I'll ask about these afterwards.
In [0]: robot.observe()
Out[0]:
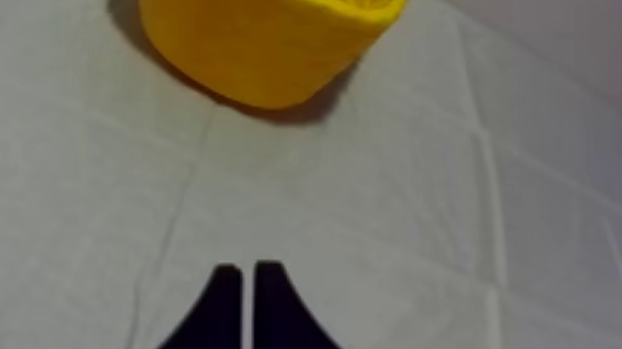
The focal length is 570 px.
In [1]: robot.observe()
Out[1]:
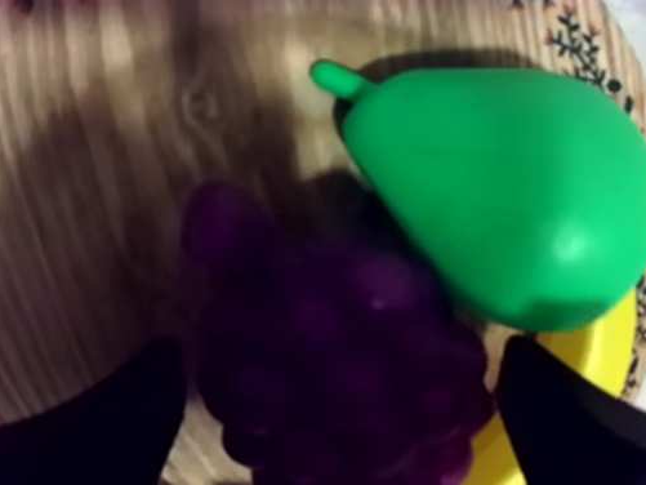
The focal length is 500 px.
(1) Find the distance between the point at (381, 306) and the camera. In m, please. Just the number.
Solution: 0.097
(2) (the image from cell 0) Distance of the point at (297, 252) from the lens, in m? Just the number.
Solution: 0.322
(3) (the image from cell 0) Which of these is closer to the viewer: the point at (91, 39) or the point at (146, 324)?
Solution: point at (146, 324)
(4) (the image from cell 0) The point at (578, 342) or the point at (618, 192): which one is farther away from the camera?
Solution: point at (618, 192)
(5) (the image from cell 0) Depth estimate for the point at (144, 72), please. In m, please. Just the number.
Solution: 0.358
